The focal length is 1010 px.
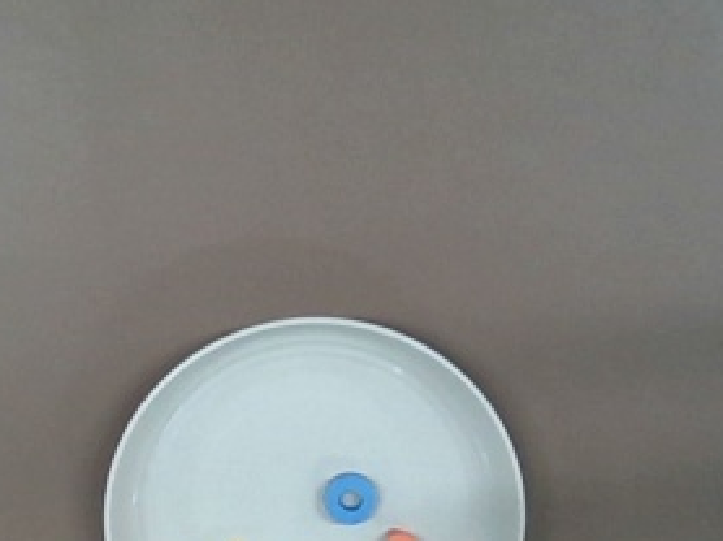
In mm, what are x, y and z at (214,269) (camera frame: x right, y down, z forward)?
(-69, 0, 473)

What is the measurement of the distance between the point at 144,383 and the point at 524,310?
183mm

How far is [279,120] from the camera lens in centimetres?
47.0

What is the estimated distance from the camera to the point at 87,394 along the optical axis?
47.3 cm

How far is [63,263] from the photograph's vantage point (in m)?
0.467

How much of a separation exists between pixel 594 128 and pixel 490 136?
4.7 cm

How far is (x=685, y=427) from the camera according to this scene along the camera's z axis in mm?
496

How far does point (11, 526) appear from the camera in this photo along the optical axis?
1.557ft

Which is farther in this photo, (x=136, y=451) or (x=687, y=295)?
(x=687, y=295)

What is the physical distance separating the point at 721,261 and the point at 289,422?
8.48 inches

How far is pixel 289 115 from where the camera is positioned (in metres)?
0.470

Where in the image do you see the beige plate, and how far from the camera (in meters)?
(266, 435), 0.477 meters

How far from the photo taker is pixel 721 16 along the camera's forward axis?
48.2 cm

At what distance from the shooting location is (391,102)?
0.473m

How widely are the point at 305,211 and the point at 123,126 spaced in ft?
0.301

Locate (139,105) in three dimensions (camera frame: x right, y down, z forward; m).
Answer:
(-0.102, -0.074, 0.464)
